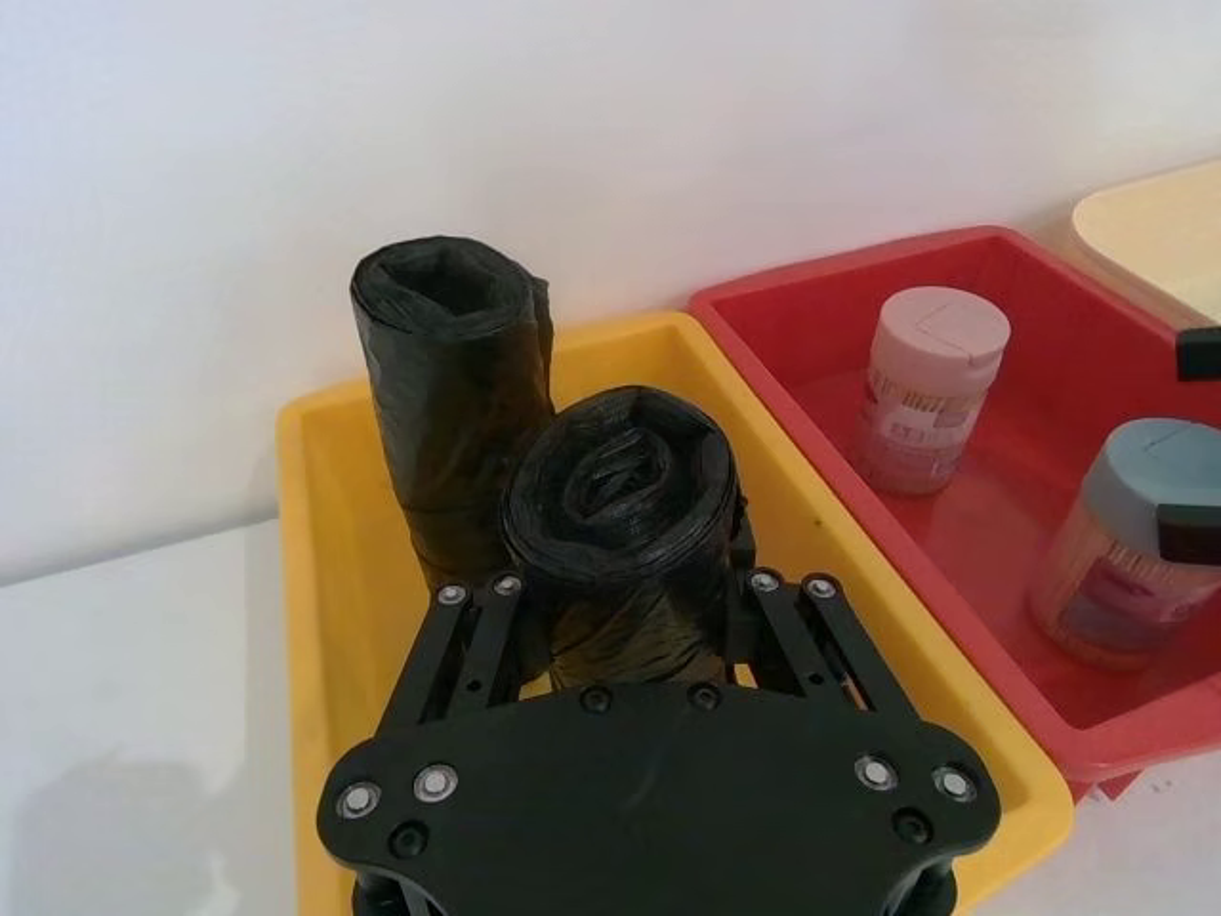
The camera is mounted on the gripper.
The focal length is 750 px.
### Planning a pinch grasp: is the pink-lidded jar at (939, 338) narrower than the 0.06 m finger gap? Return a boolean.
True

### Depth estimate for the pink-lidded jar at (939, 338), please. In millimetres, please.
Approx. 303 mm.

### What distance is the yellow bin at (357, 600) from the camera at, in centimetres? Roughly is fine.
Approx. 30 cm.

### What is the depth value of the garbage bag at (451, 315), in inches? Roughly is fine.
Approx. 7 in.

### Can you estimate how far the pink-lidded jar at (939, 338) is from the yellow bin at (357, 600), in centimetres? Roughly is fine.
Approx. 26 cm.

